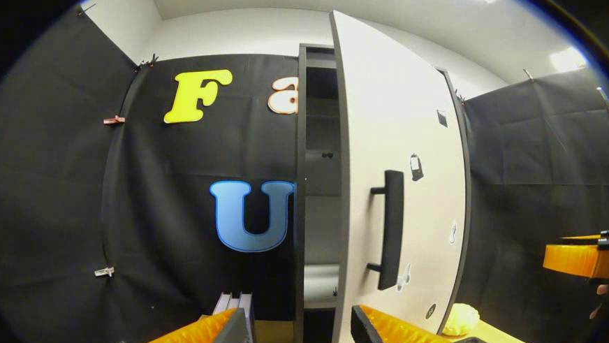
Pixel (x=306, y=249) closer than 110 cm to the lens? yes
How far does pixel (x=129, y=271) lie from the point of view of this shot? 62.8 cm
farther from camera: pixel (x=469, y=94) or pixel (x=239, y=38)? pixel (x=469, y=94)
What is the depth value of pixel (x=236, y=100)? 90.7 cm
